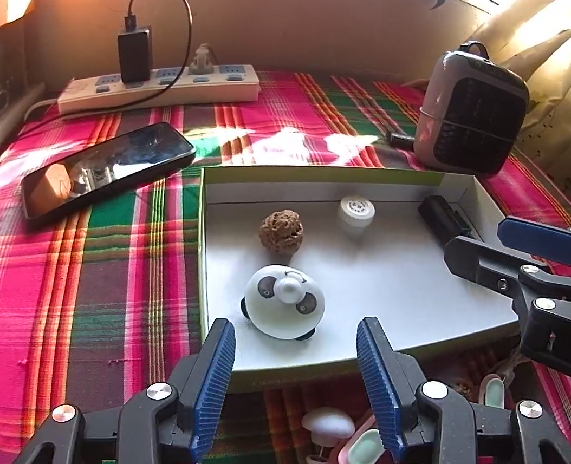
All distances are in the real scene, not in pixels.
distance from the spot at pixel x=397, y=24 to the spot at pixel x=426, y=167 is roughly 32 cm
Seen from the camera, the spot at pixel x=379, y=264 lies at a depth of 23 cm.
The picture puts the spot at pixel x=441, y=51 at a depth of 51 cm.
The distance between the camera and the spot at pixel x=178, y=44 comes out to 45 cm.
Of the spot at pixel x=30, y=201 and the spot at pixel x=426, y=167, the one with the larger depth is the spot at pixel x=426, y=167.
